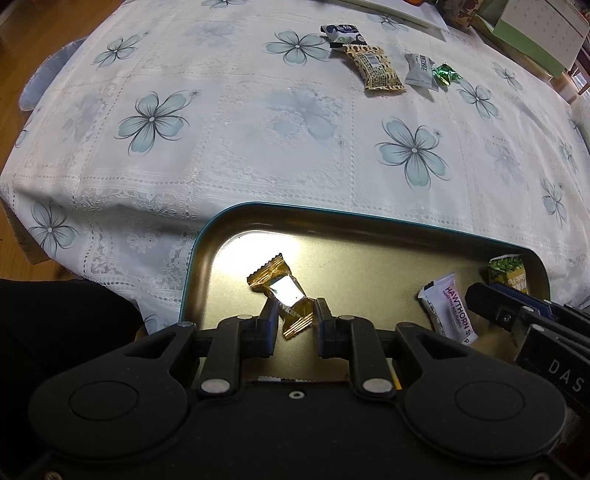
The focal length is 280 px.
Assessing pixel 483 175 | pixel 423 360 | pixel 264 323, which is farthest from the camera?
pixel 483 175

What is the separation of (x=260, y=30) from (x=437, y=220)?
0.30 meters

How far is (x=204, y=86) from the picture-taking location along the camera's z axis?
23.3 centimetres

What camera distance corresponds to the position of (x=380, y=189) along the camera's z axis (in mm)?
220

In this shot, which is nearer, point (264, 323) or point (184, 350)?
point (184, 350)

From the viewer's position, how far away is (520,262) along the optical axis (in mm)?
191

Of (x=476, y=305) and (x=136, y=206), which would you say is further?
(x=136, y=206)

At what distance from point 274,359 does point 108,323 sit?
0.15 m

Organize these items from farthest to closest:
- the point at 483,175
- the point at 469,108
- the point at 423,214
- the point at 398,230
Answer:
the point at 469,108 > the point at 483,175 > the point at 423,214 > the point at 398,230

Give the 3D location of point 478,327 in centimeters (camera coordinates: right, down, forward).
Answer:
(15.8, 7.6, 19.3)

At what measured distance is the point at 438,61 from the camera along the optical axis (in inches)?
11.58

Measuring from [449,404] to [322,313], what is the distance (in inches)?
3.12

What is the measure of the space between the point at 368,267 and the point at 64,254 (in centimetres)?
30.2

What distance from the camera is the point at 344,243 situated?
0.20 meters

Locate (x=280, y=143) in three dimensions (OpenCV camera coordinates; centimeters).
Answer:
(-1.5, -8.2, 22.3)

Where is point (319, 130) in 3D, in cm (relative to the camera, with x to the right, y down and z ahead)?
(1.9, -9.9, 23.1)

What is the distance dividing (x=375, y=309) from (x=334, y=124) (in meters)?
0.16

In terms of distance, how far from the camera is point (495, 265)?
19.5 cm

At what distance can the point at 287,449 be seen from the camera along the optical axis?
0.04 metres

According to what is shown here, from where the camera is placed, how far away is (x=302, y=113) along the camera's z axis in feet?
0.77

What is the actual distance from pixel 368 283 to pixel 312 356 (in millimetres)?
66

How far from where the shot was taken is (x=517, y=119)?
28.7cm

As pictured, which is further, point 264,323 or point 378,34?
point 378,34
